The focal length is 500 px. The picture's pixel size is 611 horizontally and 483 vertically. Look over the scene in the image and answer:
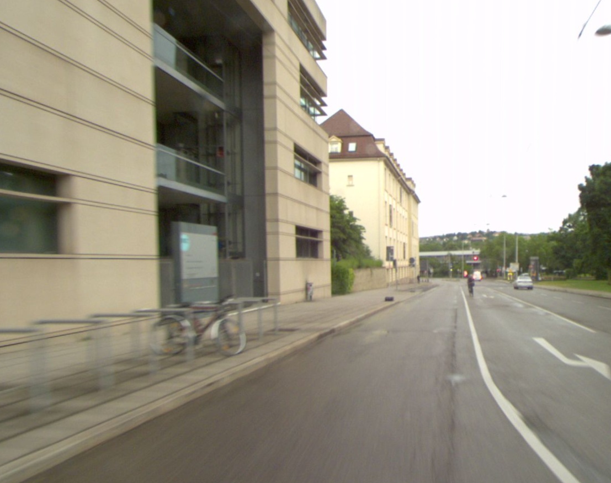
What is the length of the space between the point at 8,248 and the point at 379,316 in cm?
1183

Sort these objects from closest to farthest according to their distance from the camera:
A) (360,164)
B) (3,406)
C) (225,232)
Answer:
(3,406) → (225,232) → (360,164)

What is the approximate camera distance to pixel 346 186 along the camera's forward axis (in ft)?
221

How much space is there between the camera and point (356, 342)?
40.3 ft

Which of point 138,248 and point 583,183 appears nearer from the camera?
point 138,248

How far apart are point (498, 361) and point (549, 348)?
200cm

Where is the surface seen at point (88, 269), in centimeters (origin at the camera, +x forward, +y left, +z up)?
(1250, 462, -66)

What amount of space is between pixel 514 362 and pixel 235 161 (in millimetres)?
20891

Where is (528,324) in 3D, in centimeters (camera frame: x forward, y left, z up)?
(1444, -699, -257)

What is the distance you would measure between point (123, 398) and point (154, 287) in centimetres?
793

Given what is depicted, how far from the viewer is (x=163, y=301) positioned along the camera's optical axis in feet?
53.3

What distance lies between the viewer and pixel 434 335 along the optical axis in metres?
12.6

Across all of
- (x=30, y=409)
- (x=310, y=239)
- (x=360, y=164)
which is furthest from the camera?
(x=360, y=164)

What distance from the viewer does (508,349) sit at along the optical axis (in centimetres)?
997

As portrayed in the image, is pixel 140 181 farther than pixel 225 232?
No

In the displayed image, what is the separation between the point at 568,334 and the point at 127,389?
10387 millimetres

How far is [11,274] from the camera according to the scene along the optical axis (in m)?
10.6

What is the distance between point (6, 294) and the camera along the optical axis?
10531 mm

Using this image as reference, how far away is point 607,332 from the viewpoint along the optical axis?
12.3m

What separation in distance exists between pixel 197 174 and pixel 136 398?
21.6m

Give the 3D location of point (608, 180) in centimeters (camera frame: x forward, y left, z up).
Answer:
(4307, -2867, 598)

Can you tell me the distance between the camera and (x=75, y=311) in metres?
12.1

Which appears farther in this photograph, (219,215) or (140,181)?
(219,215)
